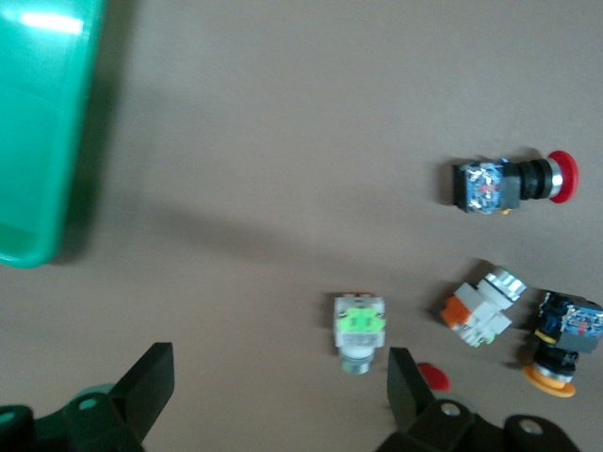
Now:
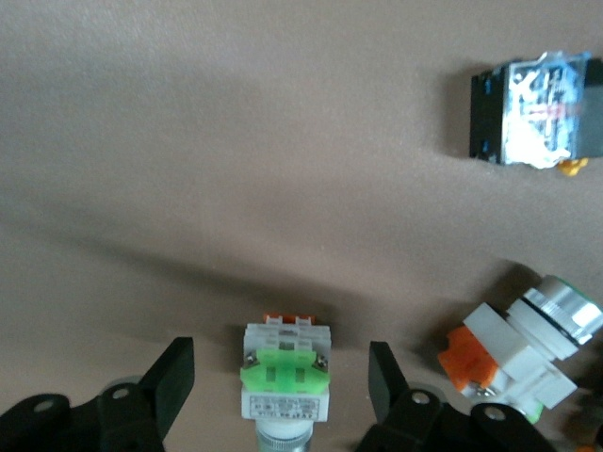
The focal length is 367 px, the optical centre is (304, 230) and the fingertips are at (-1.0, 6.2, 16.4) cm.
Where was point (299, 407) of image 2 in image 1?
[367, 339]
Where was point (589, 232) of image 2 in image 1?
[520, 241]
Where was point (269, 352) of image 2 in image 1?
[352, 310]
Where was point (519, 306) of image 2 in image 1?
[483, 283]
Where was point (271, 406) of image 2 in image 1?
[353, 339]
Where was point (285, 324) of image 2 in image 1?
[356, 297]
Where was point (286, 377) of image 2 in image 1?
[361, 323]
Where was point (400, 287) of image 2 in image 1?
[418, 274]
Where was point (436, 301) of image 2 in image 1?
[439, 282]
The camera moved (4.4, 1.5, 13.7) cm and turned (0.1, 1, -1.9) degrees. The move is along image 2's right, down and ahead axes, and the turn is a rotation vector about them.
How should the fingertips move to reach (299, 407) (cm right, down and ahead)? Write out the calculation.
Same point in image 1: (367, 339)
Lens distortion: small
Corrected for the turn = (367, 339) rotated by (-0.1, -1, 1.9) degrees = (357, 341)
Parallax in y = 341 − 407 = -66 px
Pixels from centre = 341 − 230 = 111 px
Depth = (focal length × move down − pixels from centre × move ahead) ÷ parallax = (367 × 1.5 − 111 × 13.7) ÷ (-66) = (550.5 − 1520.7) ÷ (-66) = -970.2 ÷ (-66) = 14.7 cm
Right of the camera = (x − centre x) × depth ÷ focal length = (299 − 304) × 14.7 ÷ 367 = -0.2 cm
Down from the camera = (y − centre y) × depth ÷ focal length = (407 − 230) × 14.7 ÷ 367 = 7.1 cm
From the fingertips = (right, down, depth) − fingertips = (-0.2, 7.1, 14.7) − (-1.0, 6.2, 16.4) = (0.8, 0.9, -1.7) cm
Between the fingers? yes
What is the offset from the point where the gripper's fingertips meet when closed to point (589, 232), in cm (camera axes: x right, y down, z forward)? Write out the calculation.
Same point in image 1: (520, 241)
Lens distortion: small
Corrected for the turn = (520, 241) rotated by (-0.1, -1, 1.9) degrees = (511, 249)
Parallax in x = 511 − 589 = -78 px
Pixels from centre = 511 − 304 = 207 px
Depth = (focal length × move right − pixels from centre × move ahead) ÷ parallax = (367 × 4.4 − 207 × 13.7) ÷ (-78) = (1614.8 − 2835.9) ÷ (-78) = -1221.1 ÷ (-78) = 15.7 cm
Right of the camera = (x − centre x) × depth ÷ focal length = (589 − 304) × 15.7 ÷ 367 = 12.2 cm
Down from the camera = (y − centre y) × depth ÷ focal length = (232 − 230) × 15.7 ÷ 367 = 0.1 cm
From the fingertips = (right, down, depth) − fingertips = (12.2, 0.1, 15.7) − (-1.0, 6.2, 16.4) = (13.2, -6.1, -0.7) cm
Between the fingers? no
